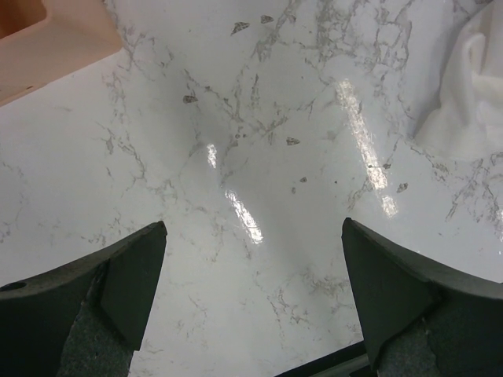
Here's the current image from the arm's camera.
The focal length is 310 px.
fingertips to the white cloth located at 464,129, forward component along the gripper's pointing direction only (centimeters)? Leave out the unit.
9.6
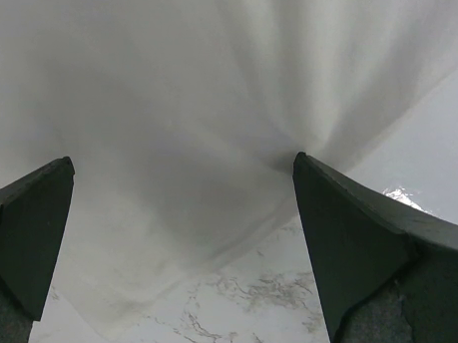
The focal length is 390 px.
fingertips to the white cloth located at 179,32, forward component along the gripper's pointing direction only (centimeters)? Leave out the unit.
2.9
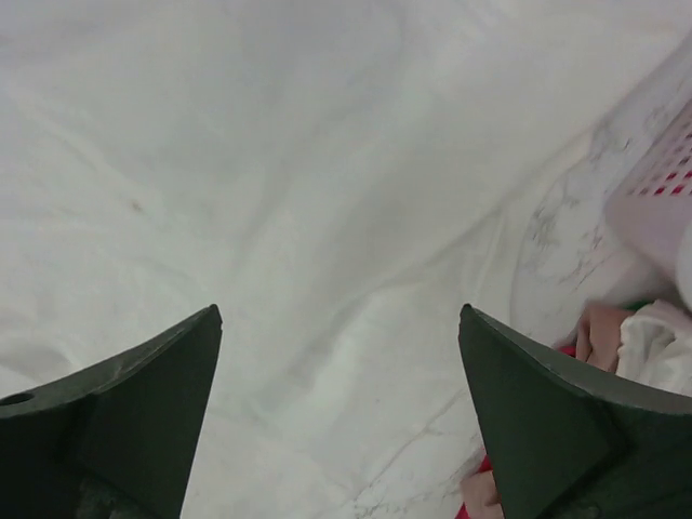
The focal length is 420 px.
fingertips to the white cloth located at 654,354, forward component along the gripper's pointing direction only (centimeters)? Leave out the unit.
5.2
